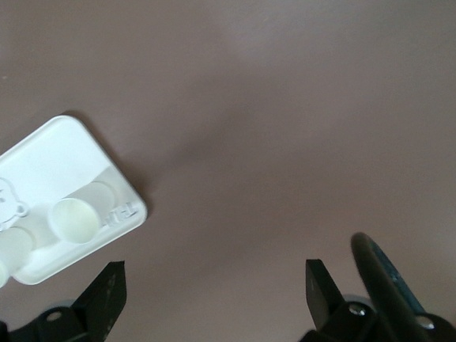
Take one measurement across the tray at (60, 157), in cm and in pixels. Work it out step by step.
Actual span: about 22.2 cm
Edge pixels: (10, 150), (87, 255)
Span in the image = sqrt((87 - 10)^2 + (255 - 150)^2) = 130 px
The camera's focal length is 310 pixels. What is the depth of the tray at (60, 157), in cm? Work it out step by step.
Depth = focal length * actual span / span in the image = 310 * 22.2 / 130 = 52.9 cm
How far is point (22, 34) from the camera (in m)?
0.441
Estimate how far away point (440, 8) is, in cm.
40.2
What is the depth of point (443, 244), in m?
0.512
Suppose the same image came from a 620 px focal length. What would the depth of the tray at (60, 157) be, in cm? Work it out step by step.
Depth = focal length * actual span / span in the image = 620 * 22.2 / 130 = 105.9 cm
